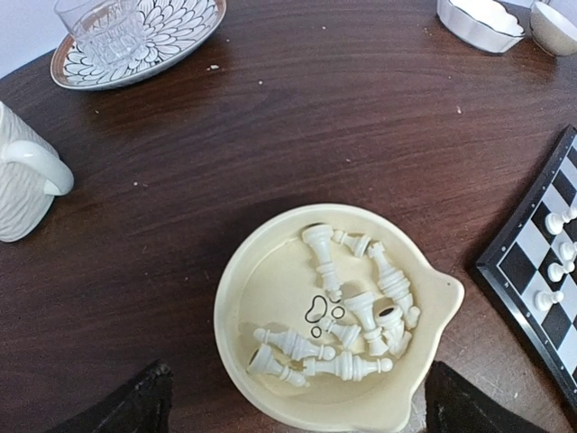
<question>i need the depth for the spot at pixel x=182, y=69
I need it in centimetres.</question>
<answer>26.8</answer>
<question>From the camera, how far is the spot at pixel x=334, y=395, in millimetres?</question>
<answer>161</answer>
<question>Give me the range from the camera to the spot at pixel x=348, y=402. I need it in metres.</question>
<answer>0.158</answer>
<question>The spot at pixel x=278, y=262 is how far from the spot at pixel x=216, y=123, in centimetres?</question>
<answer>13.4</answer>
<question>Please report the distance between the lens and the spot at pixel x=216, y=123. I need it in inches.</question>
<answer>9.5</answer>
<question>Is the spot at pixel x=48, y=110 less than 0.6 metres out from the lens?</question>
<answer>Yes</answer>
